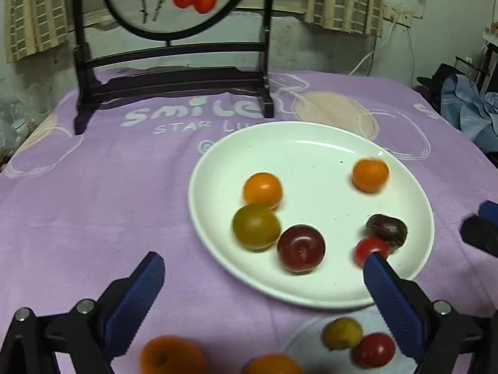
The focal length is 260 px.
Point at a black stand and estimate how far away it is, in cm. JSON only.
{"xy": [176, 83], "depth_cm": 42.3}
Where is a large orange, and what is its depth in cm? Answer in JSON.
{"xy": [173, 365], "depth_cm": 11.9}
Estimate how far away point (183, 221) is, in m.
0.243
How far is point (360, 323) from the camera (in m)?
0.176
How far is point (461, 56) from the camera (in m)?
1.064
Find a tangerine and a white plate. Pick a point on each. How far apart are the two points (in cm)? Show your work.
Tangerine: pixel (370, 173), depth: about 26.9 cm
White plate: pixel (312, 158), depth: about 32.8 cm
Difference in the image plane: about 6.0 cm
Depth difference = 32.8 - 26.9 = 5.9 cm
Distance = sqrt(difference in the image plane^2 + depth difference^2) = sqrt(6.0^2 + 5.9^2) = 8.4 cm
